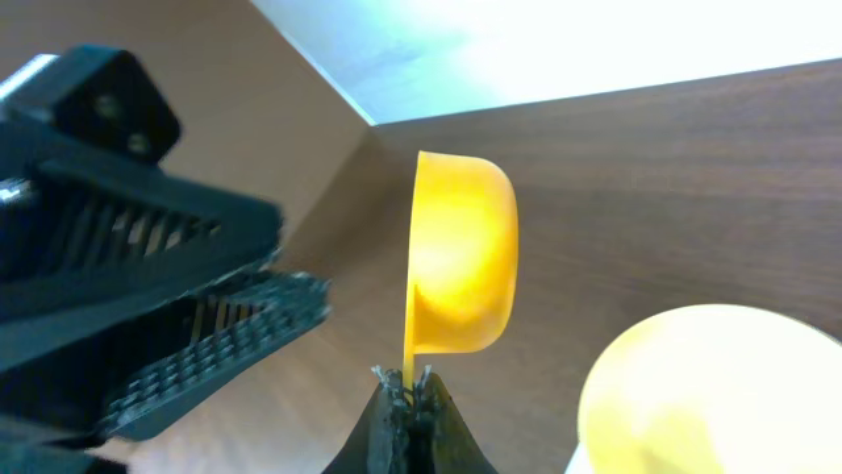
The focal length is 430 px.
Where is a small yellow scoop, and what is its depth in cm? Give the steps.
Location: (463, 231)
Endpoints: (458, 352), (468, 158)
Span in the image = sqrt((468 - 458)**2 + (352 - 158)**2) = 194 px
True span ~ 5.0 cm
Depth = focal length * true span / span in the image = 430 * 5.0 / 194 = 11.1 cm
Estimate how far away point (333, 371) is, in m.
0.526
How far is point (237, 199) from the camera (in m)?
0.113
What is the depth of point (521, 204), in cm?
49.2
